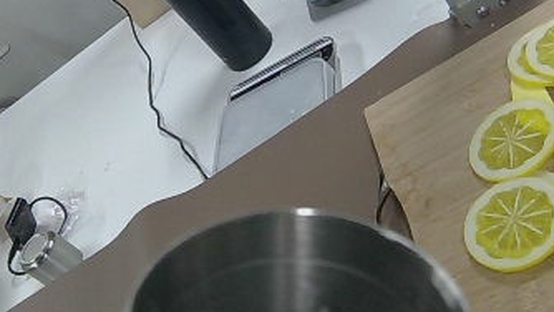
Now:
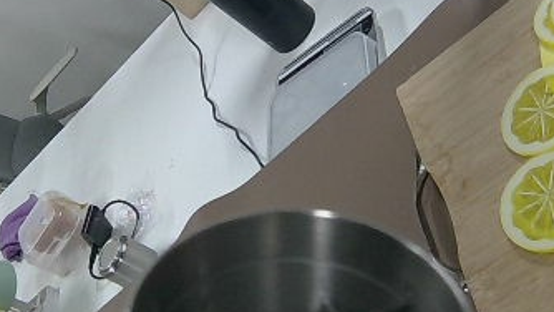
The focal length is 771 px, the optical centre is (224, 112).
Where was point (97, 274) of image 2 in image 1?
[16, 269]
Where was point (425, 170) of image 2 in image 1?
[388, 187]
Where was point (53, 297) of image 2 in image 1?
out of view
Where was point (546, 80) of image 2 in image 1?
[517, 113]
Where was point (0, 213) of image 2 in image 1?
out of view
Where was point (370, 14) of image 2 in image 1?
[331, 43]
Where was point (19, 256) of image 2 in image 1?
out of view
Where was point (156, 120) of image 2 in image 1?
[95, 122]
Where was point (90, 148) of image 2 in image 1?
[19, 144]
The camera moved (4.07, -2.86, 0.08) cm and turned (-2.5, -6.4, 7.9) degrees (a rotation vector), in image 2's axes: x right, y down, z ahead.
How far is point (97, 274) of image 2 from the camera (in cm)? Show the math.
In image 1: (16, 269)
Lens distortion: small
Corrected for the turn = (16, 269) rotated by (2.5, 6.4, -7.9) degrees = (127, 252)
Parallax in x = 127 - 97 = 30 px
Pixels from centre = 127 - 224 = -97 px
Depth = (focal length · move right - pixels from centre · move ahead) / parallax = (771 · 4.07 - (-97) · 0.08) / 30 = (3137.97 - (-7.76)) / 30 = 3145.73 / 30 = 104.9 cm
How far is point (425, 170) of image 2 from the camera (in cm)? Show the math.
In image 1: (388, 187)
Lens distortion: small
Corrected for the turn = (388, 187) rotated by (2.5, 6.4, -7.9) degrees = (487, 125)
Parallax in x = 487 - 425 = 62 px
Pixels from centre = 487 - 224 = 263 px
Depth = (focal length · move right - pixels from centre · move ahead) / parallax = (771 · 4.07 - 263 · 0.08) / 62 = (3137.97 - 21.04) / 62 = 3116.93 / 62 = 50.3 cm
